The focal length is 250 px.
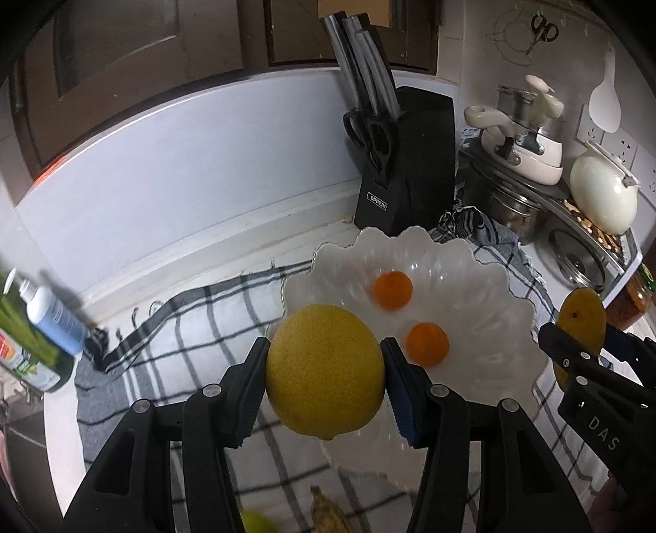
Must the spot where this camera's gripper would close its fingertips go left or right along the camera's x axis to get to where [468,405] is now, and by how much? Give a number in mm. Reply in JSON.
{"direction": "right", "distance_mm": 45}

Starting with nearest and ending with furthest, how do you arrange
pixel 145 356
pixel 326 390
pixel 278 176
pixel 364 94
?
pixel 326 390
pixel 364 94
pixel 145 356
pixel 278 176

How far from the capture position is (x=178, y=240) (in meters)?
0.322

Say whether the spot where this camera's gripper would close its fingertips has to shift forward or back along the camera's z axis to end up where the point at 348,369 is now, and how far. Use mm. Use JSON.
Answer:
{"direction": "back", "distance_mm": 44}

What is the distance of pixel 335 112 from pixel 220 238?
0.811ft

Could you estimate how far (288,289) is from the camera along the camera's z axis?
251 mm

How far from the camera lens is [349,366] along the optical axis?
8.7cm

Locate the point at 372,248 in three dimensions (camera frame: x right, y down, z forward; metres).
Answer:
(0.058, -0.037, 0.300)

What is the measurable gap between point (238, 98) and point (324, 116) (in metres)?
0.124

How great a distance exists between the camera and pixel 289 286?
25.1cm

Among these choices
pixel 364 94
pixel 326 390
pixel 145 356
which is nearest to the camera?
pixel 326 390

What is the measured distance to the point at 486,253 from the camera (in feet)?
1.185

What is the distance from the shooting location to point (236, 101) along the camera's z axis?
23.3 centimetres

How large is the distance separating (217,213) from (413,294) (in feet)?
0.946

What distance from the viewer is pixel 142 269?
30.6 centimetres

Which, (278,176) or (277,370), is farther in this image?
(278,176)

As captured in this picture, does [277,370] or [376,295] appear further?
[376,295]

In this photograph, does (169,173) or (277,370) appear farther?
(169,173)

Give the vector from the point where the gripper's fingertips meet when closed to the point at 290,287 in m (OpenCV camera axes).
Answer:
(-0.034, -0.026, 0.121)

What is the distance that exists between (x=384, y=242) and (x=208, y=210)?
0.242 m

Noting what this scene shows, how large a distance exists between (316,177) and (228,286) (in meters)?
0.209

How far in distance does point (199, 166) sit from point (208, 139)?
0.123ft

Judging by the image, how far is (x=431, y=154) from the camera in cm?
27.6

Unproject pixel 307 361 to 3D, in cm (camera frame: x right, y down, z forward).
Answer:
(-0.6, 3.0, 8.8)

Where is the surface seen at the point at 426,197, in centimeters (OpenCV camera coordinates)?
(14.6, -11.9, 33.2)

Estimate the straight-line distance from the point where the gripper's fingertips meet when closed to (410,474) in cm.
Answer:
13.4

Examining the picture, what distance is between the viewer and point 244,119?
0.255 metres
